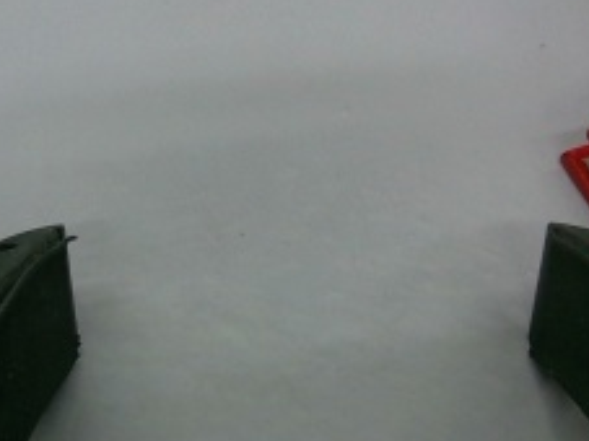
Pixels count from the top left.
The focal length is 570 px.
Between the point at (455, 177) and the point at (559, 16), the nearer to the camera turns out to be the point at (455, 177).
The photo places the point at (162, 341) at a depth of 10.1 centimetres.
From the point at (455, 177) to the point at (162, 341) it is 6.8 centimetres.
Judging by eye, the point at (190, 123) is 12.4 centimetres from the camera.
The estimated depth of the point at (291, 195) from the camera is 11.6 centimetres.
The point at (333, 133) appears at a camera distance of 12.4 centimetres.
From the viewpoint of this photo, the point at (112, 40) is 13.5 centimetres away.
